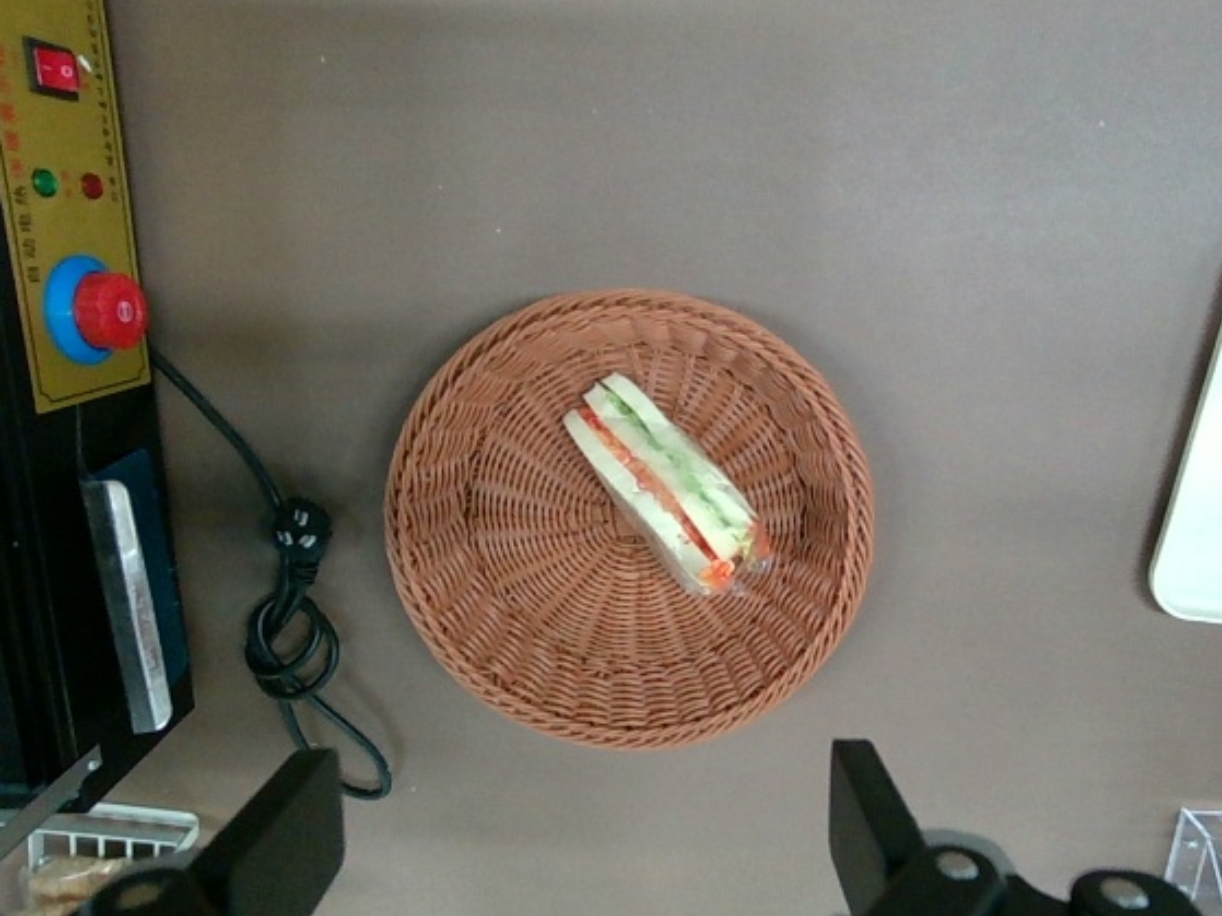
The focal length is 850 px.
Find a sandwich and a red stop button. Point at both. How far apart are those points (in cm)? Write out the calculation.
Sandwich: pixel (667, 484), depth ≈ 45.6 cm
Red stop button: pixel (101, 309), depth ≈ 44.7 cm
Difference in the image plane ≈ 31.4 cm
Depth difference = 45.6 - 44.7 = 0.9 cm
Distance = √(difference in the image plane² + depth difference²) = √(31.4² + 0.9²) = 31.4 cm
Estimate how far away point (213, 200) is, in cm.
50.6
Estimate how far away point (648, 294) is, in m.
0.477
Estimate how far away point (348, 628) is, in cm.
57.8
